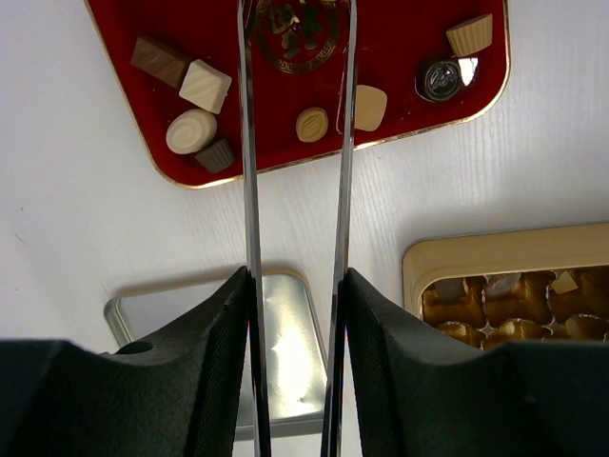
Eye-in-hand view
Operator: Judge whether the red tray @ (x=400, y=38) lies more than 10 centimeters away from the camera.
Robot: Yes.
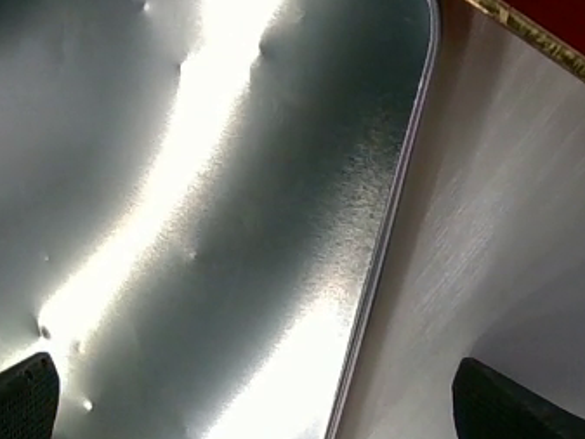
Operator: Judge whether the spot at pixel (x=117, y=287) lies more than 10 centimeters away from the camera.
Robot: Yes.
